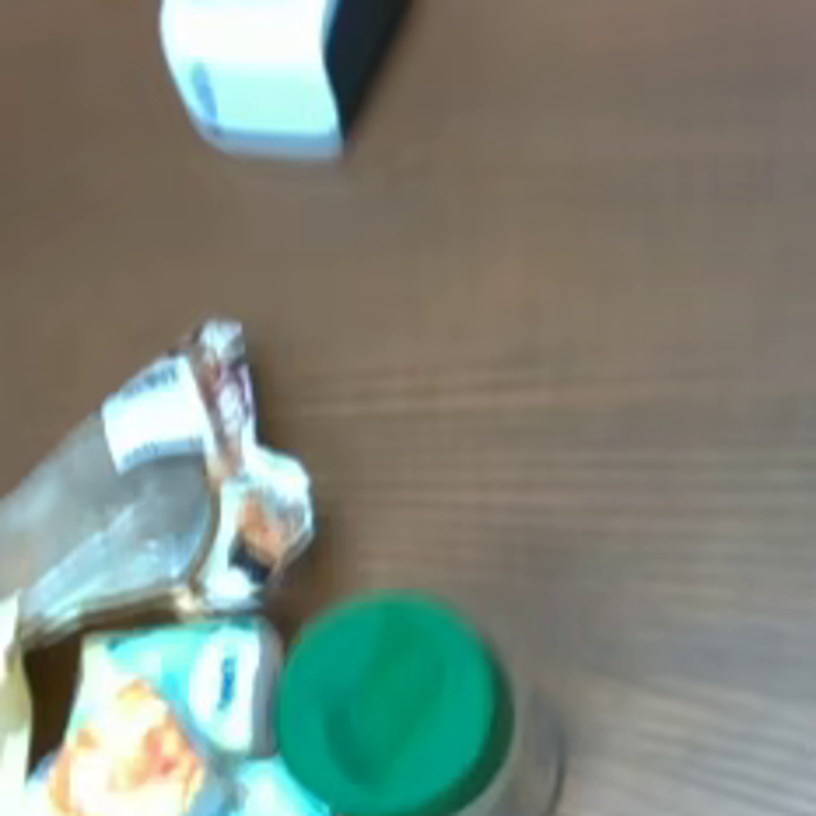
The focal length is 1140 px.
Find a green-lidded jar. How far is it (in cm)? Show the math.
Pixel: (415, 737)
Edge pixels: (339, 814), (495, 658)
Size in pixels = sqrt((495 - 339)^2 + (814 - 658)^2) = 221 px
Actual size: about 5.9 cm
Distance = focal length * actual size / size in pixels = 1140 * 5.9 / 221 = 30.4 cm
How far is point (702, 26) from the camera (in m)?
0.482
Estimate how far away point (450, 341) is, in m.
0.463
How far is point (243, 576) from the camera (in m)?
0.404
